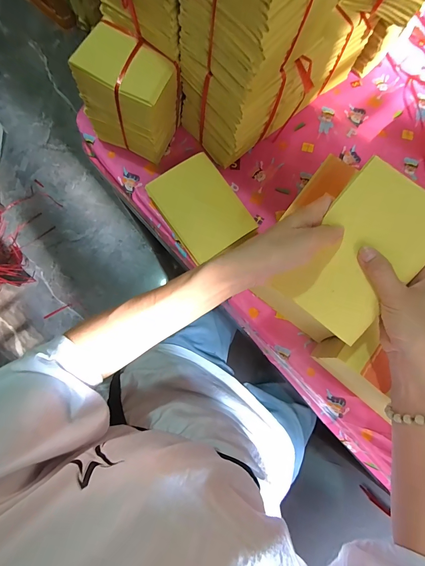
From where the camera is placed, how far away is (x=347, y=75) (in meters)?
0.57

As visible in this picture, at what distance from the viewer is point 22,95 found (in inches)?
51.15

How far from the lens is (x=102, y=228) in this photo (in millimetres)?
1253

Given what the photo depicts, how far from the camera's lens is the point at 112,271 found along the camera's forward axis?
123.9 cm

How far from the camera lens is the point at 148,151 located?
1.570 feet

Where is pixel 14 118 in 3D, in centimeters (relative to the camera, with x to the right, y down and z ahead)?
(-89.0, -73.9, 131.2)

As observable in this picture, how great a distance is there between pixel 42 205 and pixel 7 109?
0.49m

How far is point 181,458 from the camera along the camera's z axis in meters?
0.28

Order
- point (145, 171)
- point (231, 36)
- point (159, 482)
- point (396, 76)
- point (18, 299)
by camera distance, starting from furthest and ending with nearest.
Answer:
point (18, 299)
point (396, 76)
point (145, 171)
point (231, 36)
point (159, 482)

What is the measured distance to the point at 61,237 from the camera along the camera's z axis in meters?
1.24

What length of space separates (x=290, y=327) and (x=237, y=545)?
11.97 inches

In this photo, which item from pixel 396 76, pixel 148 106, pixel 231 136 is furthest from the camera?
pixel 396 76

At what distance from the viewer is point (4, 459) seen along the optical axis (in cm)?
20.4

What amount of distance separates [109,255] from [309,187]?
99.2 centimetres

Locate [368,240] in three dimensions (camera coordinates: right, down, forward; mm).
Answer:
(156, -42, 293)

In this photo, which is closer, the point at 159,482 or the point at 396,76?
the point at 159,482

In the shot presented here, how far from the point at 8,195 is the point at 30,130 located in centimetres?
31.8

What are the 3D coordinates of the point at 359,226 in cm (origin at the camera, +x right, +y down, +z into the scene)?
(14.6, -5.7, 29.2)

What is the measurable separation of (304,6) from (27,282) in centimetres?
123.9

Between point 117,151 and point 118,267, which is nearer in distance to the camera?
point 117,151

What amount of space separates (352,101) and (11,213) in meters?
1.29

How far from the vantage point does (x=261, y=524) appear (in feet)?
0.79
